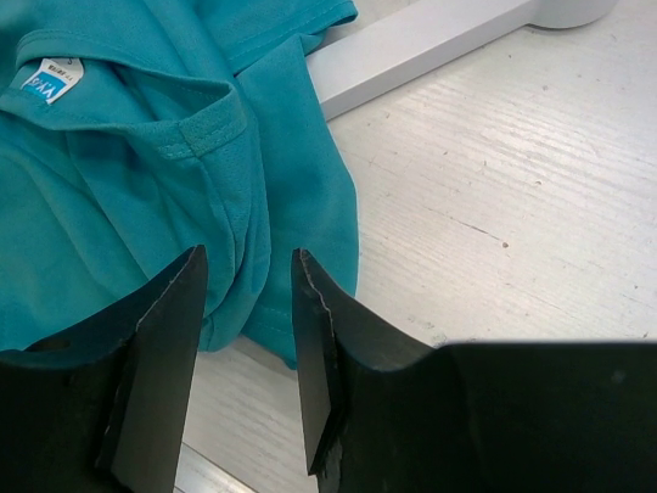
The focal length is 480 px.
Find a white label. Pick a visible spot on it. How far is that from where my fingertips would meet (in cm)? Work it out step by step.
Where the fingertips would meet: at (247, 261), depth: about 14.9 cm
White label: at (55, 78), depth: about 22.1 cm
Forward = object depth - fingertip depth = 22.1 - 14.9 = 7.2 cm
Right of the fingertips: about -9.3 cm
Down from the fingertips: about -7.7 cm
Distance = sqrt(forward^2 + right^2 + down^2) = sqrt(7.2^2 + (-9.3)^2 + (-7.7)^2) = 14.1 cm
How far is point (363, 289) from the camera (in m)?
0.231
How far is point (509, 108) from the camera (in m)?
0.237
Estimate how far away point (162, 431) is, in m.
0.092
